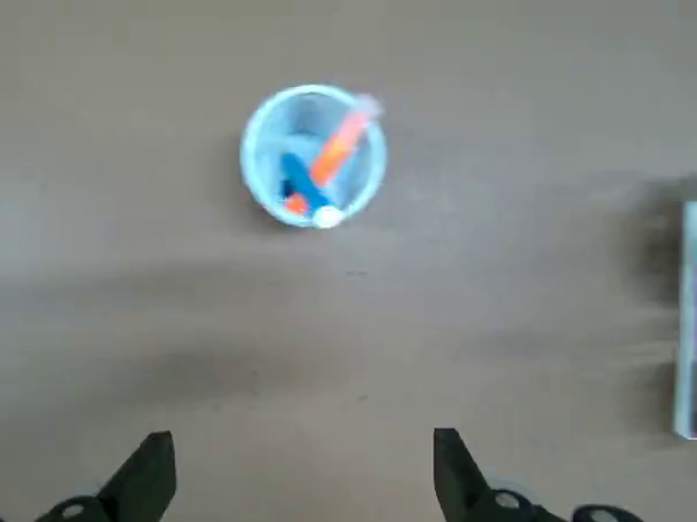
<question>Moving forward 0.1 m along where it's aimed, does the hand stay short of the blue cup? True or false?</question>
<answer>True.</answer>
<question>How much do the fingers need to go left or right to get in line with the blue cup, in m?</question>
<answer>left 0.017</answer>
<question>In the camera's picture, would you move the gripper up or down to point at the blue cup?</question>
<answer>up</answer>
